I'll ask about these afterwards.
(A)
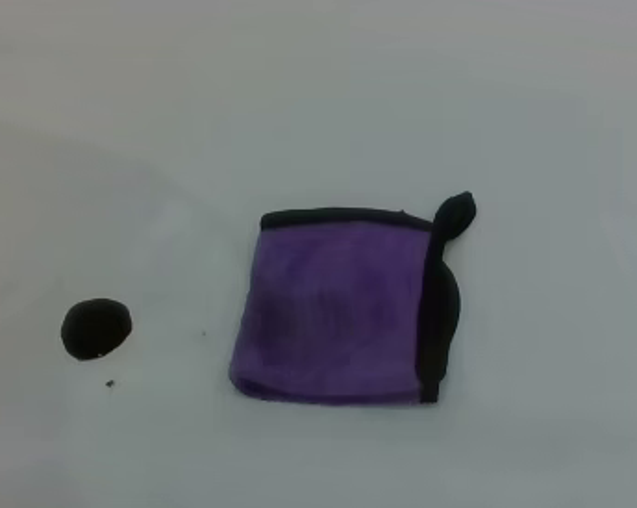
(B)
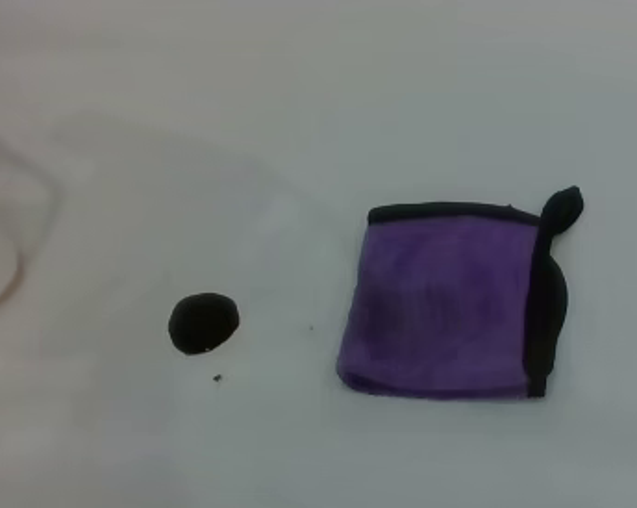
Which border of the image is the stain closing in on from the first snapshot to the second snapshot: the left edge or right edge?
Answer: right edge
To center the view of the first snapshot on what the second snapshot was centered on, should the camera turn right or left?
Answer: left
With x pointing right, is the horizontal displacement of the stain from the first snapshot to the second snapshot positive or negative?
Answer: positive
